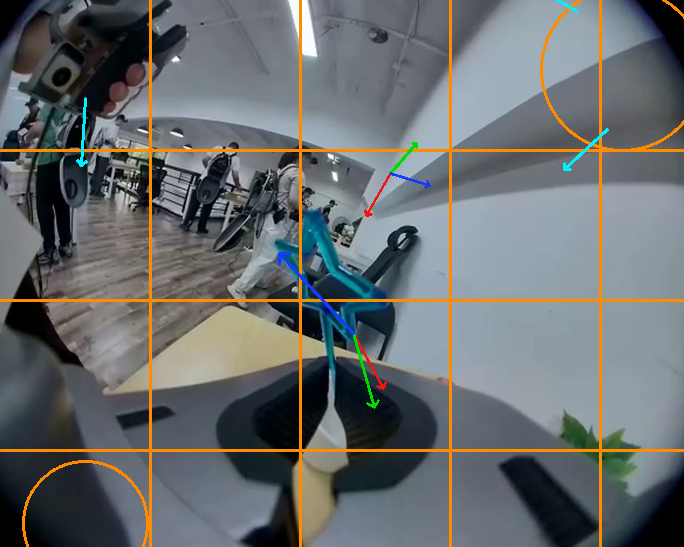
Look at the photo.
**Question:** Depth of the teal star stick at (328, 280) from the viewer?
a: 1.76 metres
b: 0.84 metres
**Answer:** b: 0.84 metres

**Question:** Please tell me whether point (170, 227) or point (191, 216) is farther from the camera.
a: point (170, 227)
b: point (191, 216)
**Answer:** b: point (191, 216)

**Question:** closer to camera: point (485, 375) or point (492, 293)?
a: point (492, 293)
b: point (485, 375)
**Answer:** b: point (485, 375)

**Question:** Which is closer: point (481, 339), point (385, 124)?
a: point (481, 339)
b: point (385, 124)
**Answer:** a: point (481, 339)

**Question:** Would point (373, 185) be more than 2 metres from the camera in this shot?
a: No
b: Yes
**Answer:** b: Yes

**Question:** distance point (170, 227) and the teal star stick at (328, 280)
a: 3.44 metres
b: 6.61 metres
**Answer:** a: 3.44 metres

